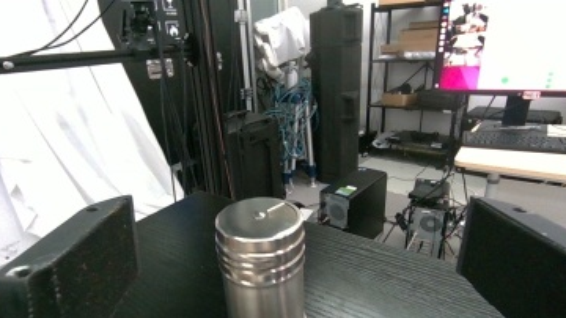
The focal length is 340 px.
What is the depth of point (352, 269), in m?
0.242
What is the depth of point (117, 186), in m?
1.787
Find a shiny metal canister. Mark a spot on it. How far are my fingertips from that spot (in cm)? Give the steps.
Where the fingertips would meet: at (292, 207), depth ~ 11.2 cm
Shiny metal canister: at (260, 235), depth ~ 14.4 cm
Ahead = object depth - fingertip depth = 14.4 - 11.2 = 3.2 cm
Right of the fingertips ~ -1.1 cm
Down from the fingertips ~ 1.3 cm
Total distance = sqrt(ahead**2 + right**2 + down**2) = sqrt(3.2**2 + (-1.1)**2 + 1.3**2) = 3.6 cm
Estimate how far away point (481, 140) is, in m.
1.207
